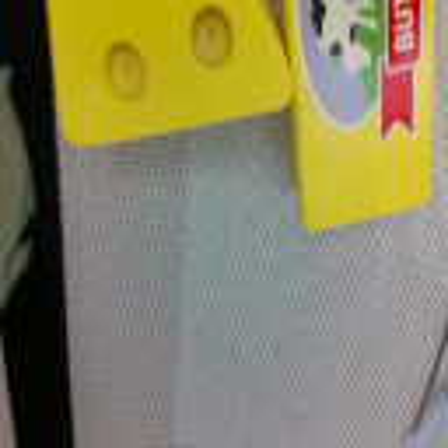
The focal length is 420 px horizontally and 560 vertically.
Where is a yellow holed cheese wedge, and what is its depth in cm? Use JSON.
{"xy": [166, 71], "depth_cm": 8.3}
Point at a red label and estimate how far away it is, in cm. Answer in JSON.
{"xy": [397, 99], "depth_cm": 10.2}
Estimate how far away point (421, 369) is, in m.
0.151
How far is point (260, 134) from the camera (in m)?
0.122
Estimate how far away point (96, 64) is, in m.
0.081
